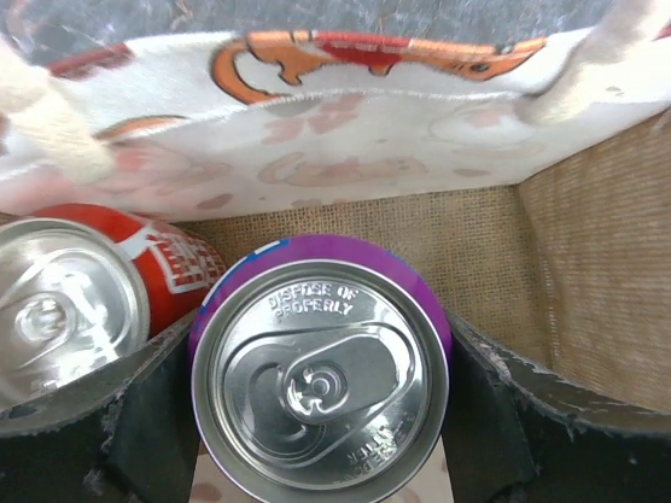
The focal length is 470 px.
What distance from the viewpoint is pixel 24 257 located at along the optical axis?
0.395 ft

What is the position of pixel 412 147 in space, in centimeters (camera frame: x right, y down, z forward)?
(2.6, -3.6, 16.3)

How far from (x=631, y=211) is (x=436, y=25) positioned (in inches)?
5.83

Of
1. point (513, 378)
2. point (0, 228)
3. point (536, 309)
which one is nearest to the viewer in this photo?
point (513, 378)

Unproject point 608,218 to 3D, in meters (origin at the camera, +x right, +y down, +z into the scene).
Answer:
(0.091, -0.011, 0.156)

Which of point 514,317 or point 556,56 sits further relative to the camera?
point 514,317

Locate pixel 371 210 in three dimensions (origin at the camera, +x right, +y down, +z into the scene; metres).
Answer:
(0.017, -0.020, 0.233)

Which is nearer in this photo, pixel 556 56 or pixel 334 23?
pixel 556 56

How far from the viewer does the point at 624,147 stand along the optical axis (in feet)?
0.475

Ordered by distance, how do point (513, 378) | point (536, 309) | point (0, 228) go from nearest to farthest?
point (513, 378) → point (0, 228) → point (536, 309)

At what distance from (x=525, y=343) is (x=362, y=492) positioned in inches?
6.44

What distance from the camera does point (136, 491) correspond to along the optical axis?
8.3 centimetres

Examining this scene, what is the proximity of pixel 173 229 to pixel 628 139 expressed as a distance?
0.145 metres

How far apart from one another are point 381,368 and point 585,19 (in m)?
0.240

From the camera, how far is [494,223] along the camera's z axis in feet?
0.768

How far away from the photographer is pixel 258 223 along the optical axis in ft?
0.752

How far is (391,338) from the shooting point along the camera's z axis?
0.319 feet

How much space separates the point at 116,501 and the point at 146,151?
8.4 centimetres

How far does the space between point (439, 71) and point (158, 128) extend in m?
0.068

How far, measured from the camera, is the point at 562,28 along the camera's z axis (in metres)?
0.244

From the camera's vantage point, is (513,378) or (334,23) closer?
(513,378)

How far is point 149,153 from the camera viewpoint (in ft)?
0.415

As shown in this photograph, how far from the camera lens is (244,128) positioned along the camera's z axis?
0.423ft
